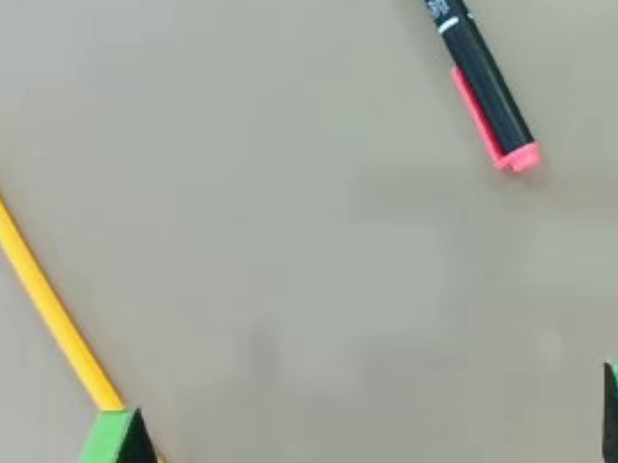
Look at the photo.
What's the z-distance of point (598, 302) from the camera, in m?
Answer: 0.236 meters
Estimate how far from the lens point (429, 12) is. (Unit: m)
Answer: 0.248 meters
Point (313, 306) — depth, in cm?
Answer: 25.5 centimeters
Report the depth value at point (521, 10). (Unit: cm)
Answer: 24.3 centimeters
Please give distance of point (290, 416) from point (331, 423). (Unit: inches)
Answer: 0.5 inches
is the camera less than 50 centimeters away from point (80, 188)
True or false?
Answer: True
